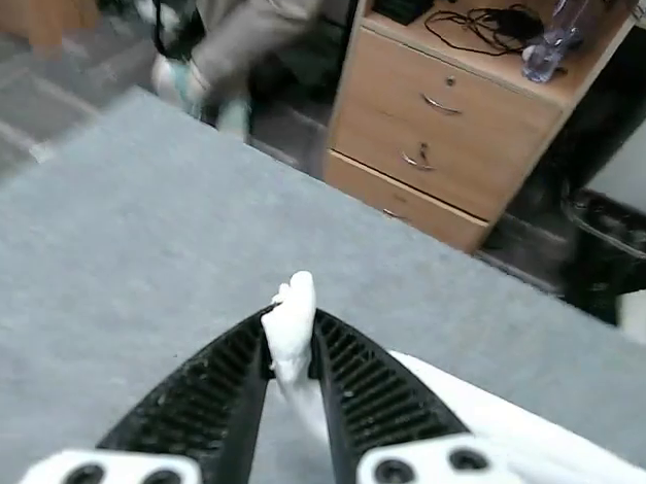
### How far apart, point to point, are the spot at pixel (331,296) and the spot at pixel (581,275) in feet? Digits only.
3.5

### Is the spot at pixel (614,239) in front of the spot at pixel (77,295), as seen from the camera?
no

### how about the spot at pixel (454,253), is it farther than 3 feet from the camera
no

### If I'm looking through this camera, how far away is the spot at pixel (581,275) in feet? Digits only.
4.3

### What's the front-to-back distance from the spot at pixel (331,296) to the spot at pixel (285,141), relative to the camera in feet? Digits only.
3.7

### Checking: how far is the spot at pixel (440,188) from my camera right now in feet? Digits only.
4.1

### Can you measure the spot at pixel (614,239) to the spot at pixel (285,141) in feet? Digits only.
3.4

